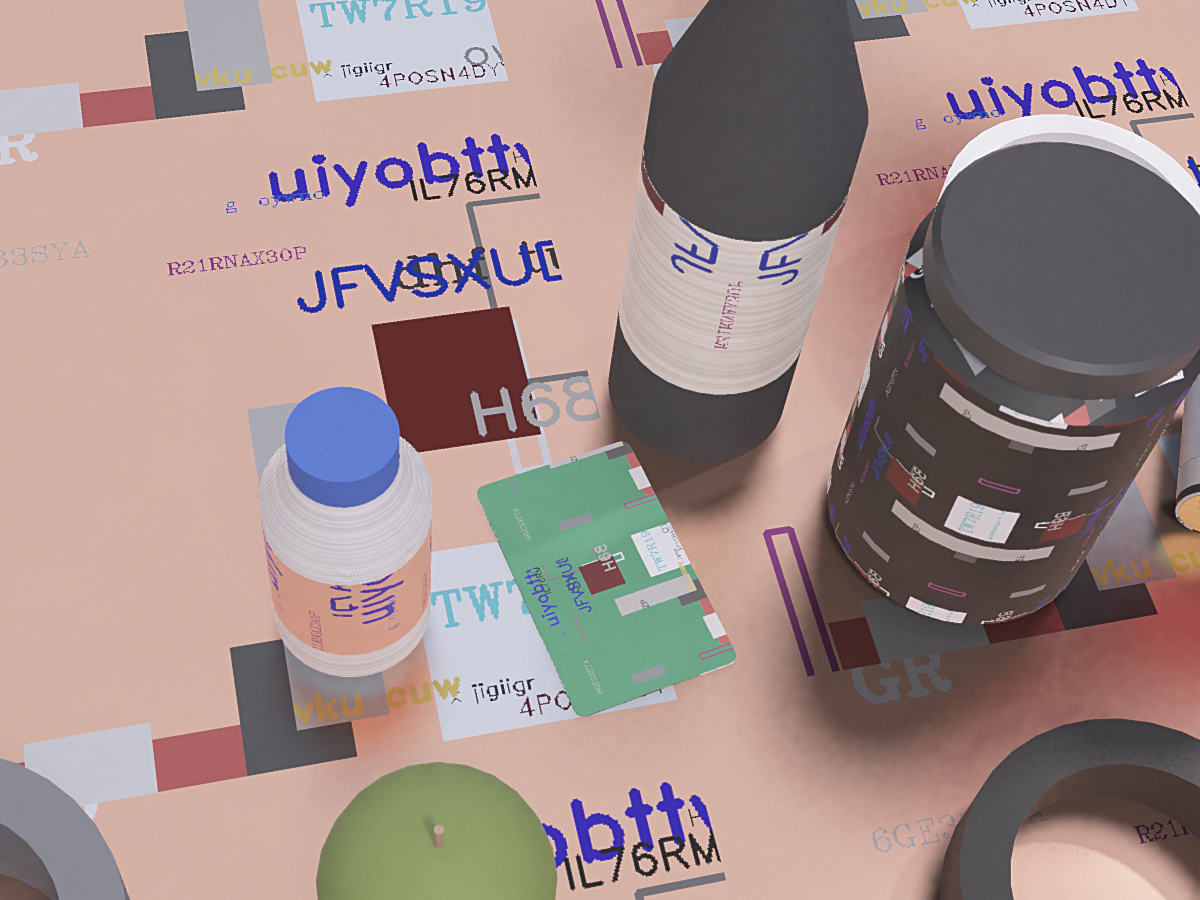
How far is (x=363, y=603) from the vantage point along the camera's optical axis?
522 mm

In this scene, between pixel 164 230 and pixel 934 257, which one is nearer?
pixel 934 257

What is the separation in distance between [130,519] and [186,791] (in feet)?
0.307

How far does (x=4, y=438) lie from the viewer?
0.595 m

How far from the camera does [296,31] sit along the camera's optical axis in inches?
27.58

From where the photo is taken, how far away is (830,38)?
47.5 centimetres

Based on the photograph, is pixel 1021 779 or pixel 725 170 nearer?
pixel 725 170

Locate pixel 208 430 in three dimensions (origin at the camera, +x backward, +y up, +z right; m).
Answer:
(-0.603, 0.006, -0.126)

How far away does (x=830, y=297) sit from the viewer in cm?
65.4

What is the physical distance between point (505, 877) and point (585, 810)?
0.236ft

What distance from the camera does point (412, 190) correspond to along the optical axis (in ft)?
2.178

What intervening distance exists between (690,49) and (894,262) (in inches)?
7.68

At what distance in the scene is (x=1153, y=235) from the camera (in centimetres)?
49.7

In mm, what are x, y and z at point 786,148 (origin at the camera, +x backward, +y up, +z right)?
(-490, 79, 49)

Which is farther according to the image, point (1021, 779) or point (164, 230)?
point (164, 230)

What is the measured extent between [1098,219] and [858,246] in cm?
17.4

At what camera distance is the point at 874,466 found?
0.551 m
